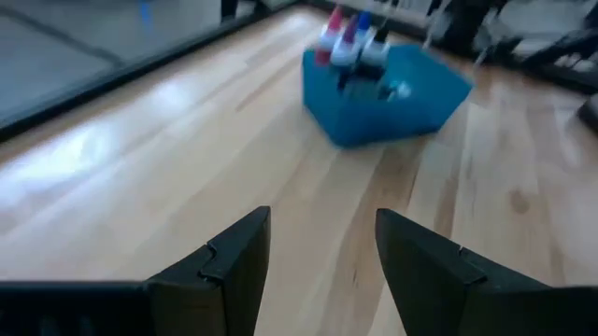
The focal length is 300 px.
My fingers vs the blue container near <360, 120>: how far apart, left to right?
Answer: right by 0.051 metres
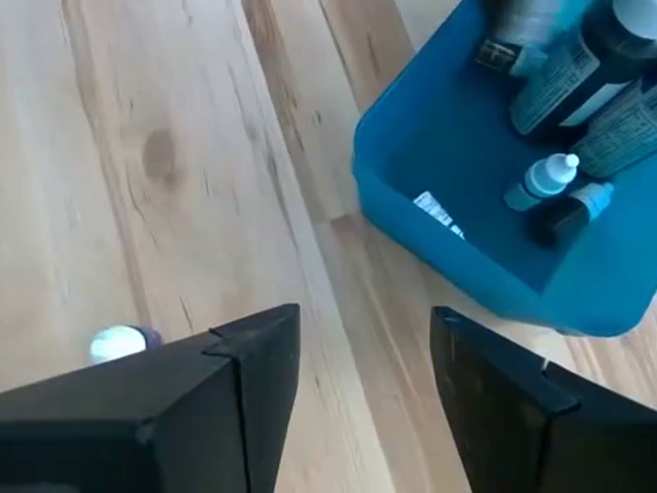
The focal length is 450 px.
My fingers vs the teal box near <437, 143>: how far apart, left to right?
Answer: right by 0.047 metres
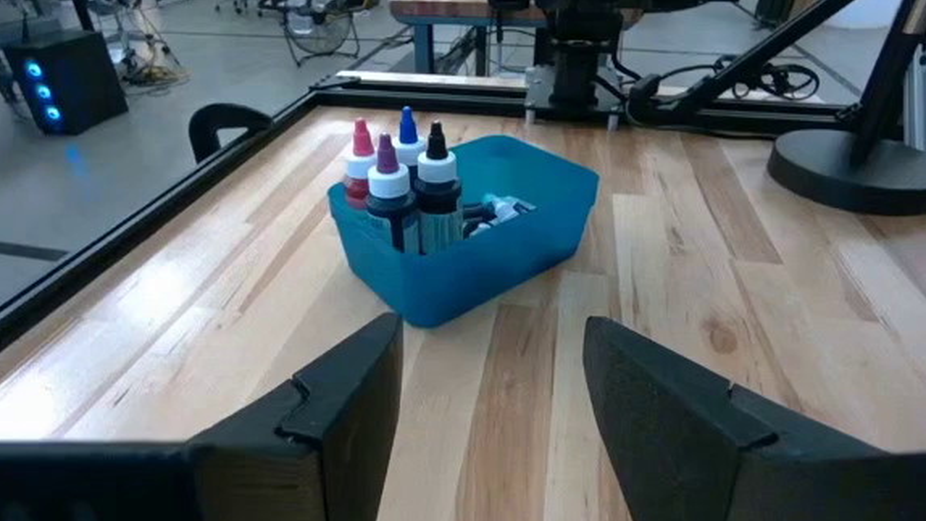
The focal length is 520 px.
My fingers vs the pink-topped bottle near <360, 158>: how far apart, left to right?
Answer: left by 0.078 metres
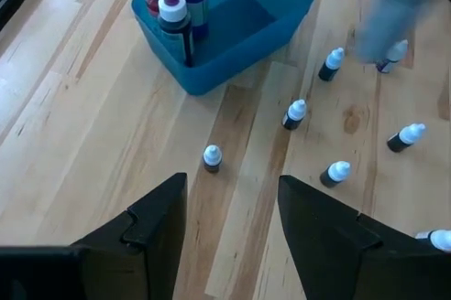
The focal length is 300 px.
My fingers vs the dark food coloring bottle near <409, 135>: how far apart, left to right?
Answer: right by 0.193 metres
